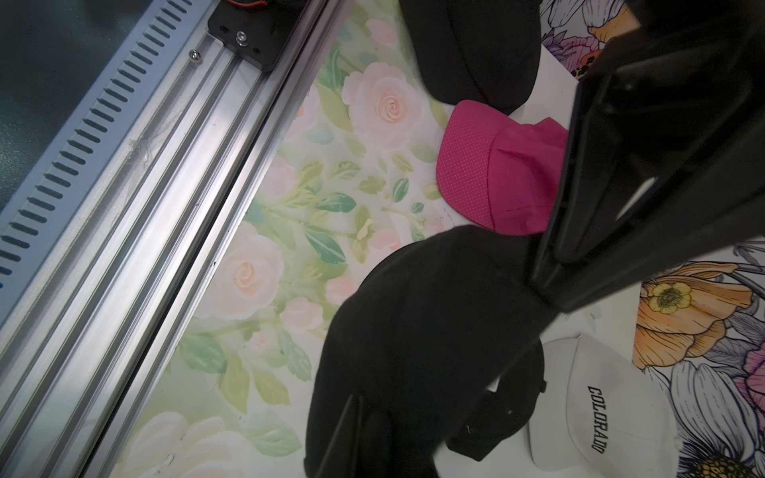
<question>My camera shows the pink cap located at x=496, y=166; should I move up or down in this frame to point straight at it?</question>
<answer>up</answer>
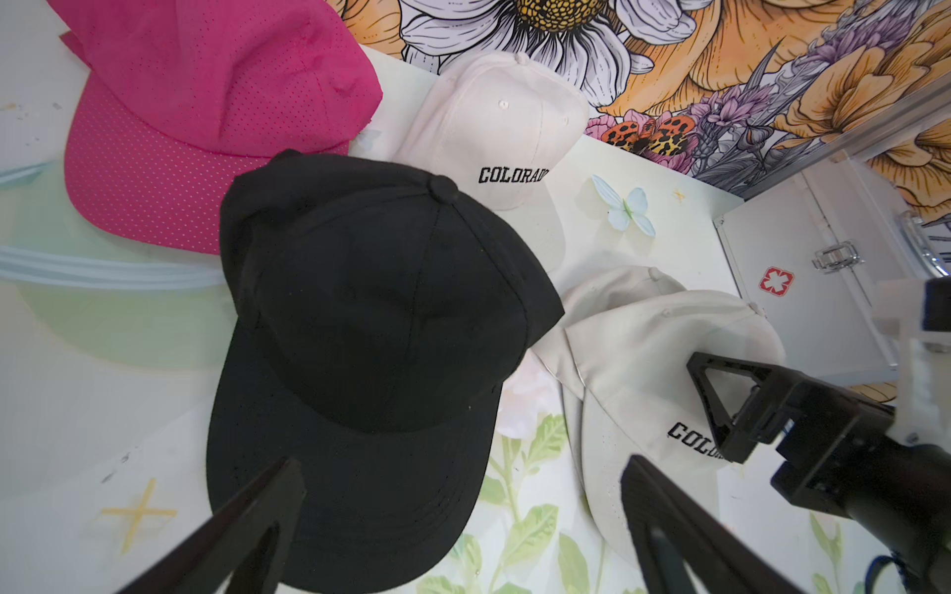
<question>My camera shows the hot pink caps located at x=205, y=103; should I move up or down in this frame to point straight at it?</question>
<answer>up</answer>
